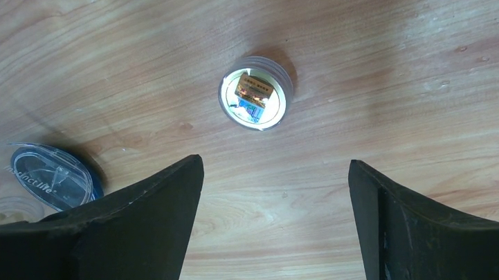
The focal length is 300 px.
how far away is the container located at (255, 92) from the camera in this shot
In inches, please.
6.1 in.
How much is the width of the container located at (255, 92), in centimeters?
3.7 cm.
